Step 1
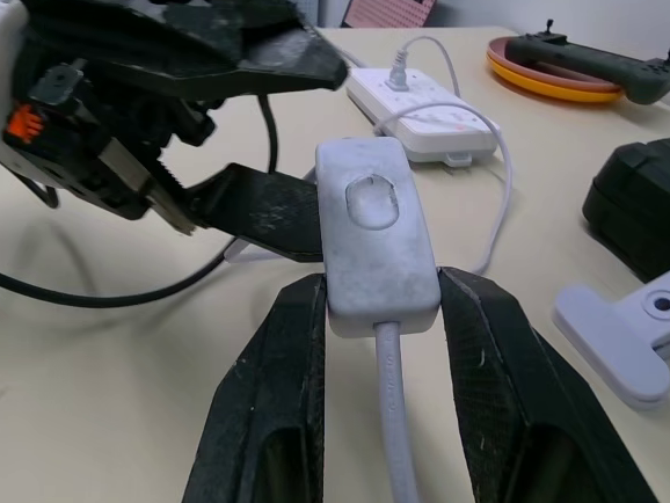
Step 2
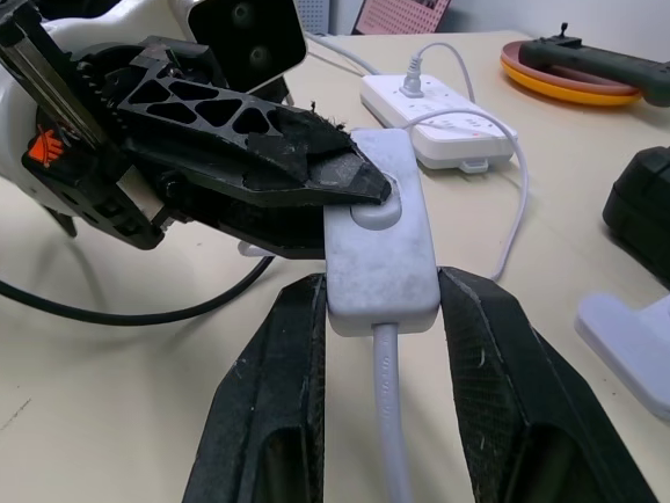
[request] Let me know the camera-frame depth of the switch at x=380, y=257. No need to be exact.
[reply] About 98 millimeters
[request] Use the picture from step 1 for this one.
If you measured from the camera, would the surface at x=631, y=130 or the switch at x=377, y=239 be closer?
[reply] The switch at x=377, y=239
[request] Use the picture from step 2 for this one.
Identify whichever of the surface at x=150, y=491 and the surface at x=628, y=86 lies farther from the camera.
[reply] The surface at x=628, y=86
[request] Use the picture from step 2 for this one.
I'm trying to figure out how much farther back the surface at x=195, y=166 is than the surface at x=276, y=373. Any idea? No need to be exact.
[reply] About 43 millimeters
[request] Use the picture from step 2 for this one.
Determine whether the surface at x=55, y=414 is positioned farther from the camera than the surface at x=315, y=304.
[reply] Yep
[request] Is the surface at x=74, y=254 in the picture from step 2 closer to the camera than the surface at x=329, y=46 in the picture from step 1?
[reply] Nope
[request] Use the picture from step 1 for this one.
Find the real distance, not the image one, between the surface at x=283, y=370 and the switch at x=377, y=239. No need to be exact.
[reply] About 44 millimeters
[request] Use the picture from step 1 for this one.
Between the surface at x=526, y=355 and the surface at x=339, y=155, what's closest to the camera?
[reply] The surface at x=526, y=355
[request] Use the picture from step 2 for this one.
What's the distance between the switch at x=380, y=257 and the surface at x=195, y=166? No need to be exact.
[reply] About 51 millimeters
